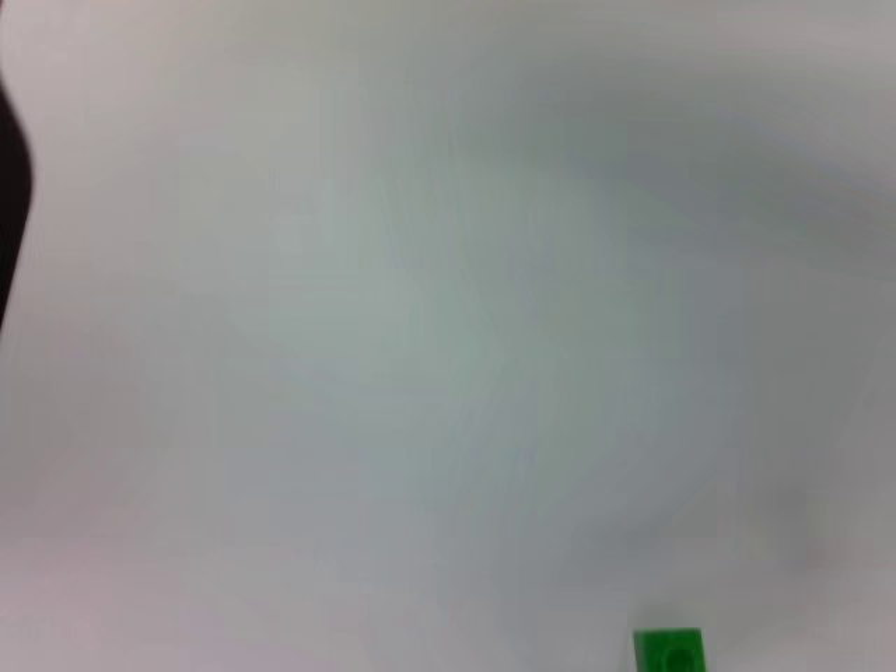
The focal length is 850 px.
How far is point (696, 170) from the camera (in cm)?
28.0
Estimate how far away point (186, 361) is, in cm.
25.0
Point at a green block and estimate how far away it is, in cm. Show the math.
Location: (661, 650)
Endpoints: (636, 650), (703, 650)
Size in pixels = 703 - 636 = 67 px
True size ≈ 1.8 cm
Distance from the camera = focal length * true size / size in pixels = 850 * 1.8 / 67 = 22.8 cm
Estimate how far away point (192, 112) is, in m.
0.276
